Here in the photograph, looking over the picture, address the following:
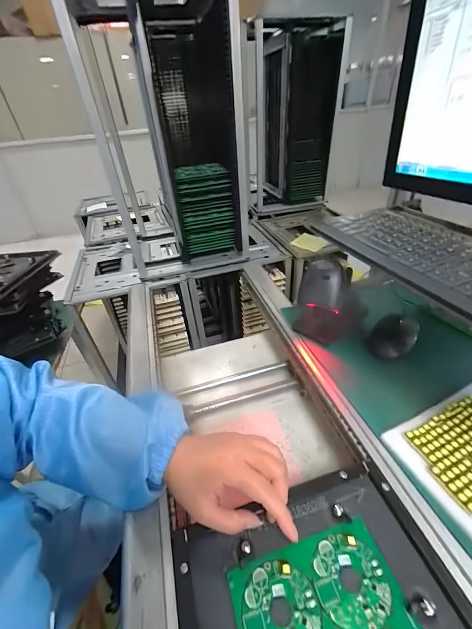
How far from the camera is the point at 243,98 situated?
1.24 metres

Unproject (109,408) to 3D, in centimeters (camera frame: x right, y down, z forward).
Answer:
(-15.7, 11.7, 34.2)

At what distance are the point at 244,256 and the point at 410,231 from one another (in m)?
0.48

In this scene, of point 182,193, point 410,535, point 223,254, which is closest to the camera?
point 410,535

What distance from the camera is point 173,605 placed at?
24.3cm

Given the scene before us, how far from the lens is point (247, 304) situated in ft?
2.83

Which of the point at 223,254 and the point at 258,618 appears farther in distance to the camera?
the point at 223,254

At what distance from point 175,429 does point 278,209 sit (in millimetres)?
1063

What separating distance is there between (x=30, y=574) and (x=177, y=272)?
0.65 meters

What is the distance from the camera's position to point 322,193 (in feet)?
3.89

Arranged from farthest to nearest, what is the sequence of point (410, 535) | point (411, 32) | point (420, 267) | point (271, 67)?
point (271, 67) > point (411, 32) > point (420, 267) > point (410, 535)

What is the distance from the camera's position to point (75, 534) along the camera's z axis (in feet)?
1.25

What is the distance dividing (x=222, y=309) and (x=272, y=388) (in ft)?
3.42

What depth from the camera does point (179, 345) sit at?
34.35 inches

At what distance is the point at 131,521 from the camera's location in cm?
29.0

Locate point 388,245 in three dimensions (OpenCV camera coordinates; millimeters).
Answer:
(209, -95, 378)

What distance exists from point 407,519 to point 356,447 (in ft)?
0.27

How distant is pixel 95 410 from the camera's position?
13.29 inches

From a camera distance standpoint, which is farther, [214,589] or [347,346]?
[347,346]

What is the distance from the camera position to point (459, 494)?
27.8 cm

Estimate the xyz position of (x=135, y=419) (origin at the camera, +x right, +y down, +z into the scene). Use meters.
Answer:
(-0.120, 0.127, 0.331)

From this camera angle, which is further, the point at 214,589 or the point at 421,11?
the point at 421,11

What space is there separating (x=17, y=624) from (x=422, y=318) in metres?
0.62
